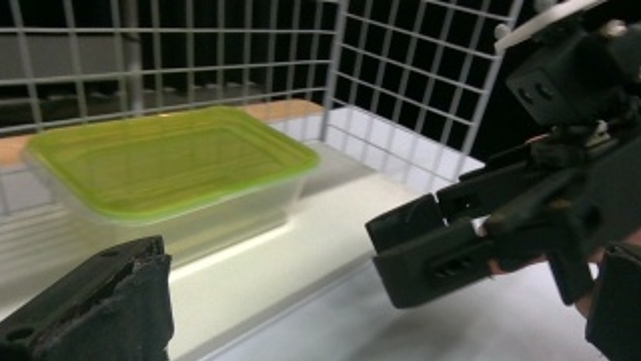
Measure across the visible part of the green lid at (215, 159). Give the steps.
True span ≈ 14.7 cm
Edges: (61, 181), (307, 147)
Apparent span = sqrt((307 - 61)^2 + (181 - 147)^2) = 248 px
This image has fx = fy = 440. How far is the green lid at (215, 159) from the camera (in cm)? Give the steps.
Distance from the camera = focal length * true span / apparent span = 440 * 14.7 / 248 = 26.1 cm
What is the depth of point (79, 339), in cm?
6.2
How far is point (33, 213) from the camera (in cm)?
27.0
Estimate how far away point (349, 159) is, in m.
0.43
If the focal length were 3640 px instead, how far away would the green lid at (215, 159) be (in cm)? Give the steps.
Distance from the camera = focal length * true span / apparent span = 3640 * 14.7 / 248 = 215.8 cm
